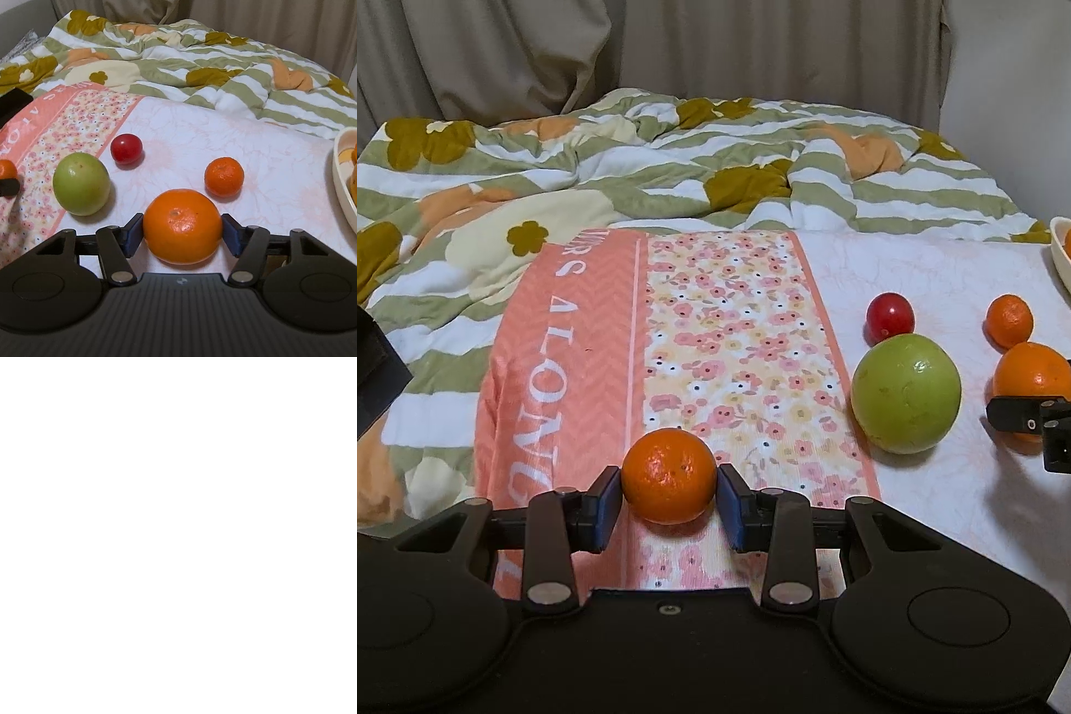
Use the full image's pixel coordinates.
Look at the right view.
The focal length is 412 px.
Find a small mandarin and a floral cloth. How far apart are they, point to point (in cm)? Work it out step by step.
Small mandarin: at (669, 475), depth: about 13.8 cm
Floral cloth: at (742, 352), depth: about 22.0 cm
Gap in the image plane: about 6.3 cm
Depth gap = 22.0 - 13.8 = 8.2 cm
Total distance = sqrt(gap in the image plane^2 + depth gap^2) = sqrt(6.3^2 + 8.2^2) = 10.3 cm
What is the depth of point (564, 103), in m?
1.022
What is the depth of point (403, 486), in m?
0.426
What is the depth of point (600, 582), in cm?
15.5
